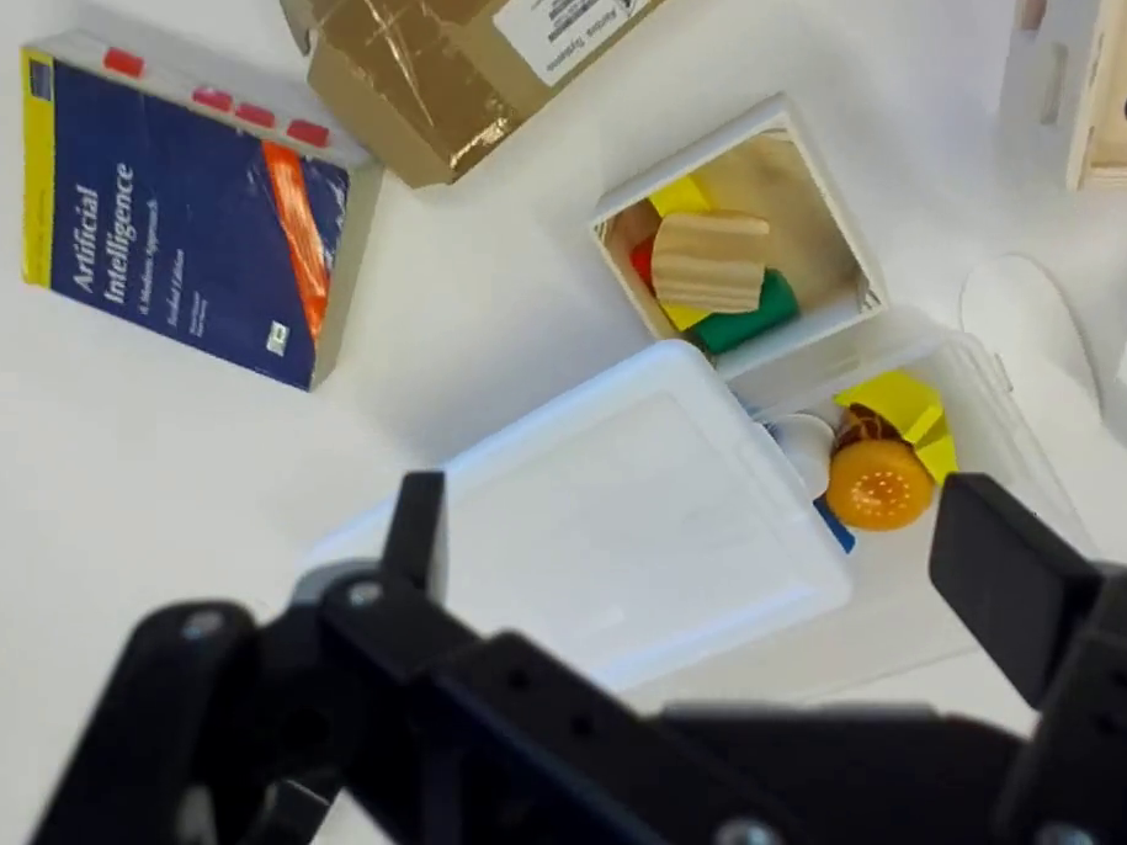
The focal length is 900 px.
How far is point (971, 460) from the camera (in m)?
0.61
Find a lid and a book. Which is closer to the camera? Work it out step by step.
Lid: at (621, 511), depth ~ 55.4 cm
Book: at (177, 217), depth ~ 63.0 cm
Comparison: 55.4 < 63.0
Closer: lid
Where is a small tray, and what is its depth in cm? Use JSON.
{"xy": [807, 217], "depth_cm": 56.2}
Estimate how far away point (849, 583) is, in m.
0.53
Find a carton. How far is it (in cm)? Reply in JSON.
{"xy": [424, 68], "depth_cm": 52.2}
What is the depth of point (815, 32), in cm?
52.3
